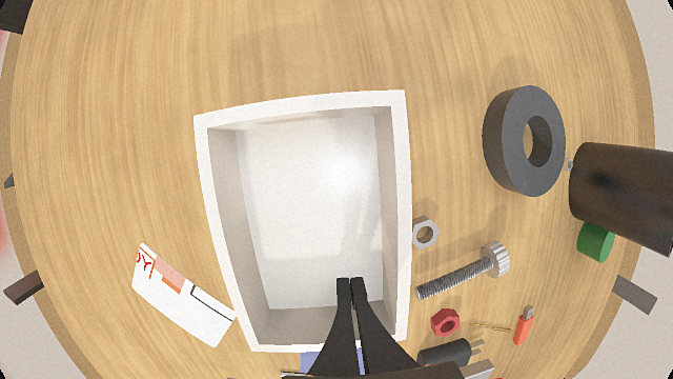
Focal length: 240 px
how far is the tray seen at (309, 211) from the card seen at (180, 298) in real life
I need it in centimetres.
12.1 cm
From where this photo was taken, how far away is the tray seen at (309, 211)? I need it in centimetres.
12.3 cm
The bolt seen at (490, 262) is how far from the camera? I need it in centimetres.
12.2 cm
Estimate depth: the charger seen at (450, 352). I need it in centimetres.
13.7 cm
